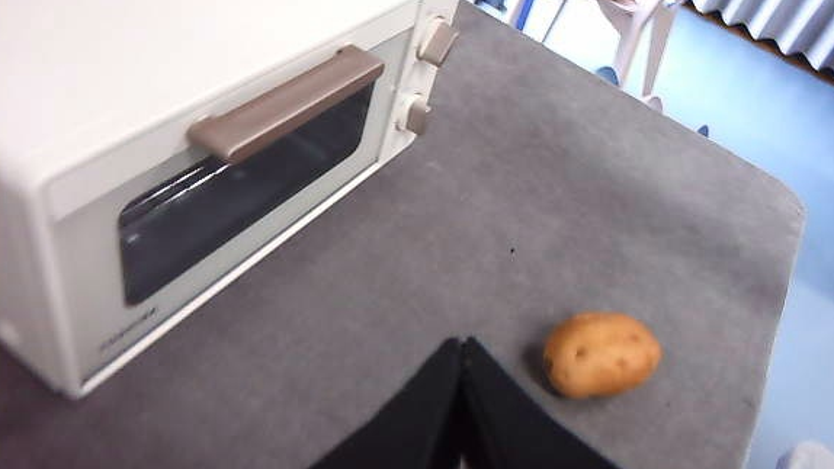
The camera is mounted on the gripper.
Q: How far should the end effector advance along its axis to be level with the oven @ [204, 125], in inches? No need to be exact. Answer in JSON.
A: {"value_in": 9}
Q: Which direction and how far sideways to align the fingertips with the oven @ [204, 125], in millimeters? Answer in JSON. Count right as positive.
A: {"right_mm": -129}
